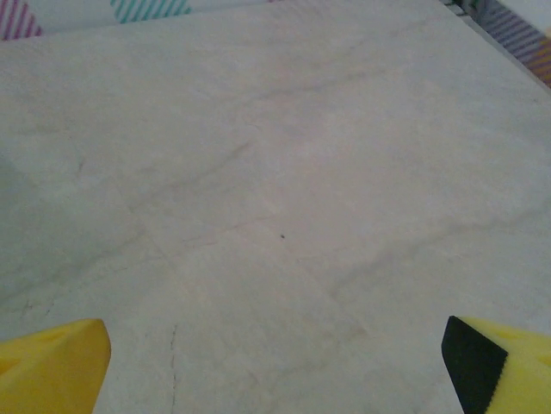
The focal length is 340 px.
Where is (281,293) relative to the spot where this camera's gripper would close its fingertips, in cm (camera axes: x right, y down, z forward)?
(0.4, 1.0, 8.4)

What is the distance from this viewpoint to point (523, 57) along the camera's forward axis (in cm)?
33.8

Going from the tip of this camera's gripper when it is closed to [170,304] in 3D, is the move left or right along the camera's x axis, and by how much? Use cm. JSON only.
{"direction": "left", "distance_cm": 5.4}

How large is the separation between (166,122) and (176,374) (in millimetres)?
192

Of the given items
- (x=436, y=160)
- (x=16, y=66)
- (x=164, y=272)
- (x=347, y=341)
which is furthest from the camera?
(x=16, y=66)

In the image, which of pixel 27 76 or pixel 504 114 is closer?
pixel 504 114

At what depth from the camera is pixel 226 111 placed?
10.85 inches

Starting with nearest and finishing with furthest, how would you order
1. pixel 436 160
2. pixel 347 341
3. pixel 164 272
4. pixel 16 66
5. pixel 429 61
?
1. pixel 347 341
2. pixel 164 272
3. pixel 436 160
4. pixel 429 61
5. pixel 16 66

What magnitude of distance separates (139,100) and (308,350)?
24.9cm

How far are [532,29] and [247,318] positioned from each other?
41.1cm

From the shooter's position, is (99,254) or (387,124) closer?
(99,254)

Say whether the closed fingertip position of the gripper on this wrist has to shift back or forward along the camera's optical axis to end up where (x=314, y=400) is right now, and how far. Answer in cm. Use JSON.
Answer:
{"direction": "forward", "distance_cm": 5.3}

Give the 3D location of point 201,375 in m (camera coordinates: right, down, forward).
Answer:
(-0.032, 0.077, 0.155)

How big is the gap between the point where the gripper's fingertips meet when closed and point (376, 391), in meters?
0.083

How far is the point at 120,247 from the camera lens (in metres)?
0.201

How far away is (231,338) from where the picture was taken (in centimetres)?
16.4

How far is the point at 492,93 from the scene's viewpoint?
10.53 inches

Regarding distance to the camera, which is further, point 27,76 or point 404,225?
point 27,76

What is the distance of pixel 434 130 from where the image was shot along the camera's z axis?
24.6 centimetres

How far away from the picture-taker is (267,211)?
0.211m

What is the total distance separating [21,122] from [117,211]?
153 mm

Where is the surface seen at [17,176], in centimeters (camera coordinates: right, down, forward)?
(-18.5, -2.3, 24.5)

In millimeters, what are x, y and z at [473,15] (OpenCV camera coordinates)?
(233, -222, 385)

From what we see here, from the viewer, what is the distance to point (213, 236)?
0.201 metres

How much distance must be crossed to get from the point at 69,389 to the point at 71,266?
13.8cm

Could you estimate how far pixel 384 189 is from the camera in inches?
8.48

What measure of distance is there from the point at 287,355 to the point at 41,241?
0.165 meters
